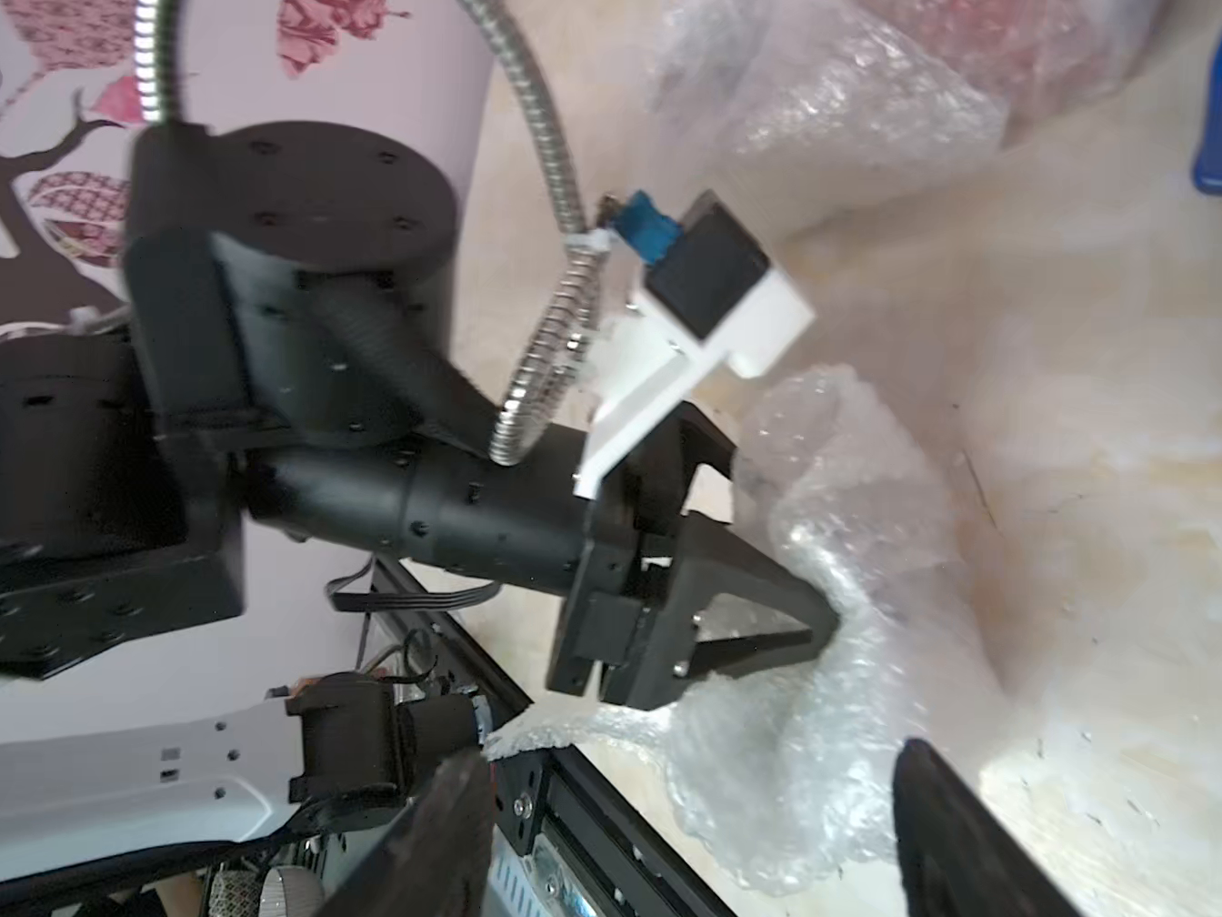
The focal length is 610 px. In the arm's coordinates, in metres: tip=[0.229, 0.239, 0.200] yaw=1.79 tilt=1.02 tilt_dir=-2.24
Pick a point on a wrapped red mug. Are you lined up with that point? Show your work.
Wrapped red mug: at (983, 13)
Spot straight below the gripper: (1072, 686)
Offset right in the image ~ 0.027 m (measured in the arm's xy plane; from this camera angle, the point appears left of the landing spot)
Offset up in the image ~ 0.195 m
Image right, in the arm's axes = (cos(yaw), sin(yaw)) = (cos(1.79), sin(1.79)) = (-0.217, 0.976)
Image up, in the arm's axes = (-sin(yaw), cos(yaw)) = (-0.976, -0.217)
Move = offset right * image right + offset up * image up = 0.027 * (-0.217, 0.976) + 0.195 * (-0.976, -0.217) = (-0.196, -0.016) m
Goal = tip + move = (0.229, 0.239) + (-0.196, -0.016) = (0.033, 0.223) m
Length of the move = sqrt((-0.196)**2 + (-0.016)**2) = 0.197 m
Lined up (within 0.02 m)? 0.197 >= 0.02, so no
